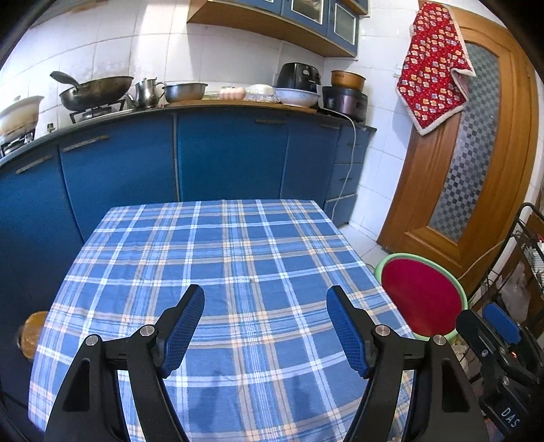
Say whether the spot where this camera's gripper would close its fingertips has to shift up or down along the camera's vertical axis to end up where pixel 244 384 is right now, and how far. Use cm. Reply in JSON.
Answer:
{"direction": "down", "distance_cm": 12.8}

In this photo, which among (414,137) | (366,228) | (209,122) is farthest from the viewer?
(366,228)

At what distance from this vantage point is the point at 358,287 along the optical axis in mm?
310

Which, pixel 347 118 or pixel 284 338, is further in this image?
pixel 347 118

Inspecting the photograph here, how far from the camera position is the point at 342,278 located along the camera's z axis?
327mm

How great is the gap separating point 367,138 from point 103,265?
1507 millimetres

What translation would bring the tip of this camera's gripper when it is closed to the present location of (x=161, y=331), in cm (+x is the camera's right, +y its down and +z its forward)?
(-4.2, 0.5, -6.1)

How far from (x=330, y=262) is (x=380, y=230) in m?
1.269

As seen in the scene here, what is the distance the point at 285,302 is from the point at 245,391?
0.138m

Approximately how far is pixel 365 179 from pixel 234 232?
1293 millimetres

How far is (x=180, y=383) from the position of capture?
0.555 feet

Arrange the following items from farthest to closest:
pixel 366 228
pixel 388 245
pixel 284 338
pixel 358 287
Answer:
pixel 366 228 > pixel 388 245 > pixel 358 287 > pixel 284 338

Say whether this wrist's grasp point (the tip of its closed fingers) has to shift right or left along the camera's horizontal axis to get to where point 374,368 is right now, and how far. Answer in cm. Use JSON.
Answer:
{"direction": "right", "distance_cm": 3.8}

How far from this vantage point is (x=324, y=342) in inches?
9.02

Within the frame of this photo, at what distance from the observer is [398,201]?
1.163 m

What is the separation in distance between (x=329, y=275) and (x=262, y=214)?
0.720 feet

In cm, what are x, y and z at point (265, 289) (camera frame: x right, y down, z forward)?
(-0.3, 8.4, 30.0)

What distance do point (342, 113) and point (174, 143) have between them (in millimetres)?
986

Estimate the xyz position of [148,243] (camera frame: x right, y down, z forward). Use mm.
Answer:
(-227, 23, 356)

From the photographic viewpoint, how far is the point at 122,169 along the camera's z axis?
0.500 meters

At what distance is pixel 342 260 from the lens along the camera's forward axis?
0.365 meters

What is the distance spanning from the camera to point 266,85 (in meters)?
0.897

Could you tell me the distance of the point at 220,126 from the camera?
0.631 metres

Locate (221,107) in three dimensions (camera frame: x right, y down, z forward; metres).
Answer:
(-0.149, -0.409, 0.594)

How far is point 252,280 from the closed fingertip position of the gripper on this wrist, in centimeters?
18.7

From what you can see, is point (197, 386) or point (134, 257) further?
point (134, 257)

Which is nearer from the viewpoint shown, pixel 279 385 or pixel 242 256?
pixel 279 385
